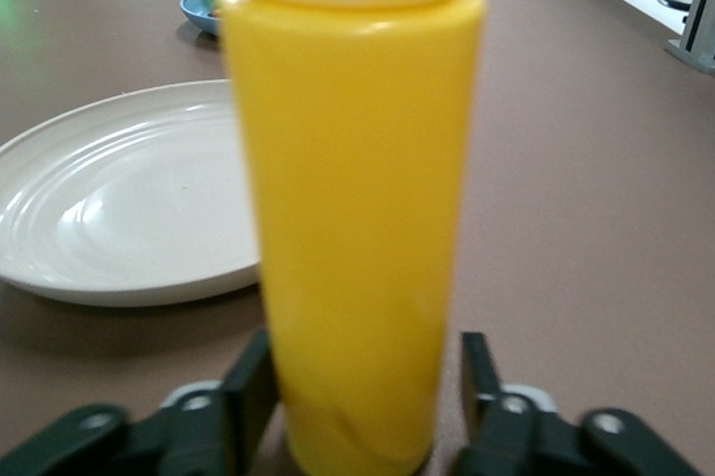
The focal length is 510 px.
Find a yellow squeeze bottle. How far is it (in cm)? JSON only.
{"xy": [350, 42], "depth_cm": 7.1}
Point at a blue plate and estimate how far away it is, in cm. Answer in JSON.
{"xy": [198, 3], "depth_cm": 53.6}
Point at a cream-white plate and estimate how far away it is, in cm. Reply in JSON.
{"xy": [116, 205], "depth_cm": 25.0}
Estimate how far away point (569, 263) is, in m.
0.234
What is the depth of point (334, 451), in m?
0.128
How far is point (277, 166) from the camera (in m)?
0.084
